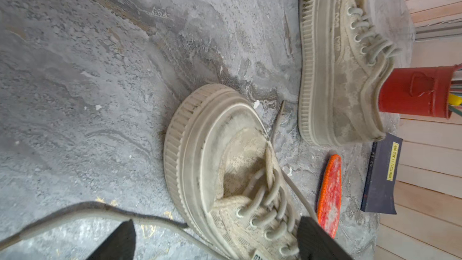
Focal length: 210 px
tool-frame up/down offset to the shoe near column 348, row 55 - 30mm up
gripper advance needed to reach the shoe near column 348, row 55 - 182mm
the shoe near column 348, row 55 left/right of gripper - Right
